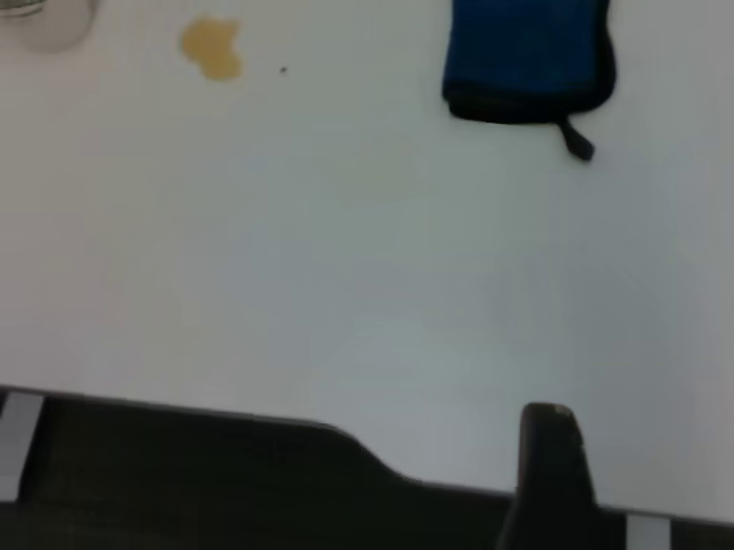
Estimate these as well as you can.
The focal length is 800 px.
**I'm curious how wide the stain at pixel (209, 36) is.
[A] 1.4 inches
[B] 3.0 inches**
A

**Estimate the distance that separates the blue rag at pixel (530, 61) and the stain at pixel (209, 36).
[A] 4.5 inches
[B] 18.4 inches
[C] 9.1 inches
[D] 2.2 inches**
C

